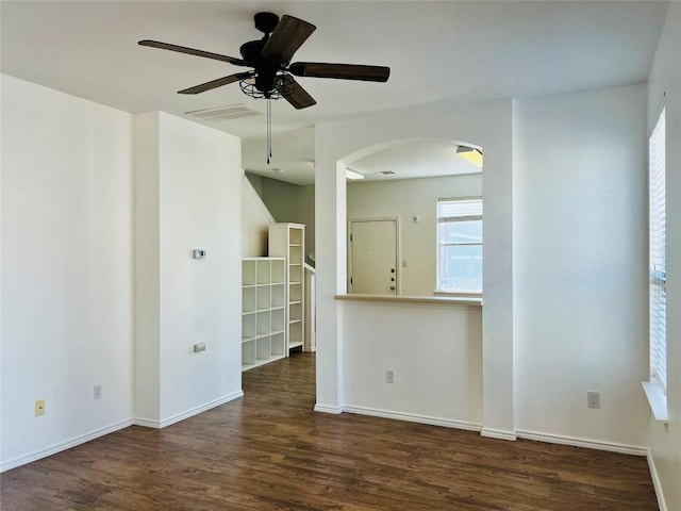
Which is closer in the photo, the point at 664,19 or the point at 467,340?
the point at 664,19

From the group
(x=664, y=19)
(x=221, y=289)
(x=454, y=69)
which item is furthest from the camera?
(x=221, y=289)

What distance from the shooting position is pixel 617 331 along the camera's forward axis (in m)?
3.47

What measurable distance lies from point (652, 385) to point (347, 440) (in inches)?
80.4

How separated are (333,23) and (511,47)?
1.02 m

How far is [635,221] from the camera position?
3.43m

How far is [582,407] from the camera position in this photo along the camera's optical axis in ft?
11.7

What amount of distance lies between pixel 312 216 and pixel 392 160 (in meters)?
2.59

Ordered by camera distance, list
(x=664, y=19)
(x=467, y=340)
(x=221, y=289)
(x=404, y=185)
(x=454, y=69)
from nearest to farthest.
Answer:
(x=664, y=19)
(x=454, y=69)
(x=467, y=340)
(x=221, y=289)
(x=404, y=185)

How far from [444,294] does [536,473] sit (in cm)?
234

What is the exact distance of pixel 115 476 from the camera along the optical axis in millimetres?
3109

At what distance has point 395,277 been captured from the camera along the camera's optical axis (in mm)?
7801

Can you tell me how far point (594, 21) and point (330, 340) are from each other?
3.00 meters

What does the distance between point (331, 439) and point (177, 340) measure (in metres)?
1.52

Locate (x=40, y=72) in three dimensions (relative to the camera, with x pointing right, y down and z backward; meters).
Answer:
(-1.87, -1.14, -3.17)

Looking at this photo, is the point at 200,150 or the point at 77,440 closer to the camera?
the point at 77,440

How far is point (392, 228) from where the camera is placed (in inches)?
307

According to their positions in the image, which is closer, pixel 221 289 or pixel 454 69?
pixel 454 69

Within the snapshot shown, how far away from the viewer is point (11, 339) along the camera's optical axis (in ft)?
10.6

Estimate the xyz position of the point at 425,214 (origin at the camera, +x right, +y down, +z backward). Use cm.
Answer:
(126, -61, -752)

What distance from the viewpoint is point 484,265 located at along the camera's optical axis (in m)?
3.80

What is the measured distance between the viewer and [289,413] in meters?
4.35

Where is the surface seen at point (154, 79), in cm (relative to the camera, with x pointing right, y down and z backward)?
(-121, -115, -331)
